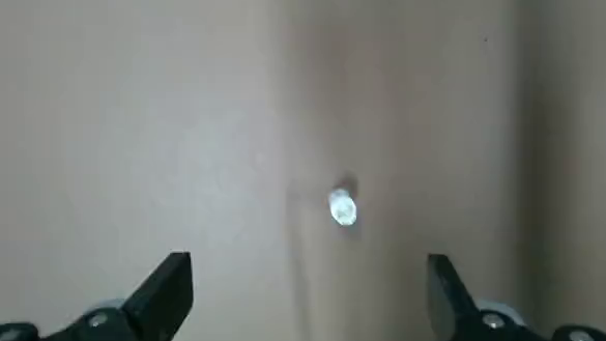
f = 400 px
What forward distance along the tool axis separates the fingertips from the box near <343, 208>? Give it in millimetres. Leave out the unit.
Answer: 349
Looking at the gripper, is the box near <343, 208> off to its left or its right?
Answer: right
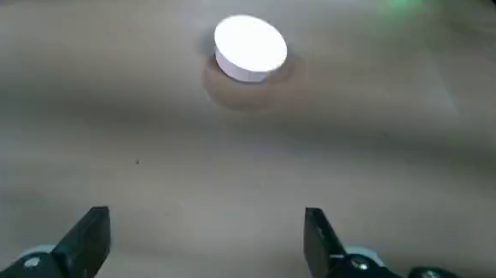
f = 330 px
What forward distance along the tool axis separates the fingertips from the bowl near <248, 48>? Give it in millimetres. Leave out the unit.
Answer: 379
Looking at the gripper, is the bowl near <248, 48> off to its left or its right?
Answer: right
